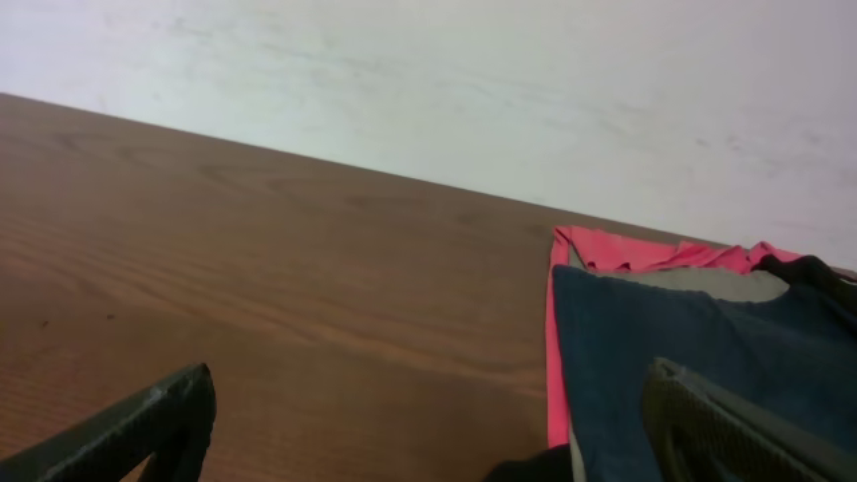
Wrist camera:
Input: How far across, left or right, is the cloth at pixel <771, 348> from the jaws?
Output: 29.6 cm right
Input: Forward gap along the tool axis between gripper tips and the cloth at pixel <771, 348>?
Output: 22.7 cm
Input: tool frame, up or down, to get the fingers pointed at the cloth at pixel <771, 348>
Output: down
